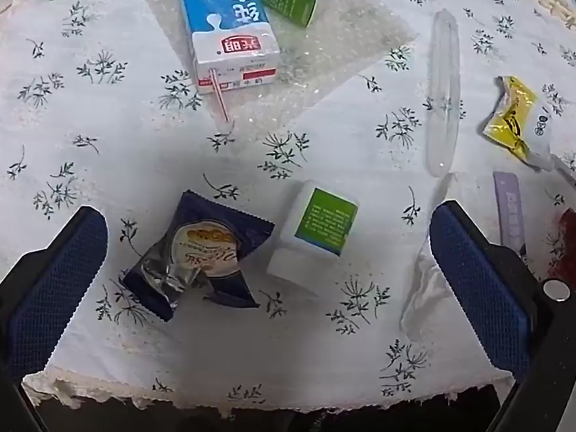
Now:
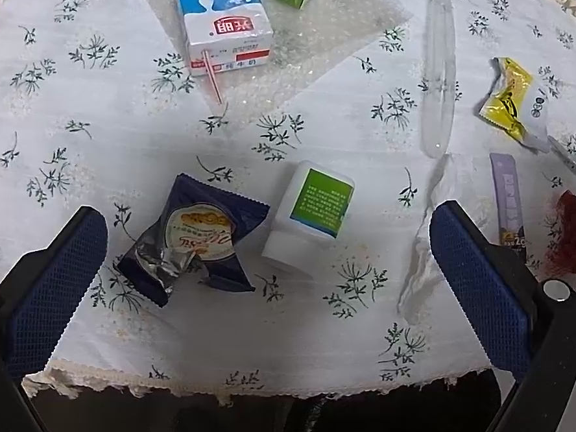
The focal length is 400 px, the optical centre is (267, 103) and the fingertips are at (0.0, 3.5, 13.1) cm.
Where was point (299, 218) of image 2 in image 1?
[304, 236]
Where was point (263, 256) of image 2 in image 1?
[267, 273]
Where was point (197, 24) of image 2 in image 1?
[205, 42]
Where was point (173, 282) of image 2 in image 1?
[178, 297]
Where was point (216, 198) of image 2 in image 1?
[221, 215]
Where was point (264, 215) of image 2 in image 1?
[269, 232]
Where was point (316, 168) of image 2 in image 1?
[321, 187]
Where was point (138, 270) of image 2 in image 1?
[144, 285]
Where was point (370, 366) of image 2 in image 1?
[372, 382]
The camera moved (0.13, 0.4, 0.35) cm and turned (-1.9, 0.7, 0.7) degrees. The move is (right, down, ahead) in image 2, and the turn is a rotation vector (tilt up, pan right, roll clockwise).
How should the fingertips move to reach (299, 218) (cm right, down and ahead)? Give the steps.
In image 1: (304, 236)
Lens distortion: small
Corrected for the turn = (304, 236) rotated by (1.9, -0.7, -0.7) degrees = (300, 221)
Disparity in y = 221 − 218 = 3 px, too small to triangulate
Depth ≈ 23.3 cm
Right of the camera ≈ 1.9 cm
Down from the camera ≈ 6.9 cm
From the fingertips = (right, down, depth) − fingertips = (1.9, 6.9, 23.3) − (0.0, 3.5, 13.1) = (1.9, 3.4, 10.2) cm
Would the fingertips close on that exact spot? no
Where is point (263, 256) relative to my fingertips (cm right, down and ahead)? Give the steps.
In image 1: (267, 273)
Lens distortion: small
Corrected for the turn = (267, 273) rotated by (1.9, -0.7, -0.7) degrees = (264, 258)
Disparity in y = 258 − 256 = 2 px, too small to triangulate
Depth ≈ 25.5 cm
Right of the camera ≈ -0.3 cm
Down from the camera ≈ 10.3 cm
From the fingertips = (right, down, depth) − fingertips = (-0.3, 10.3, 25.5) − (0.0, 3.5, 13.1) = (-0.3, 6.8, 12.4) cm
Would the fingertips close on that exact spot? no
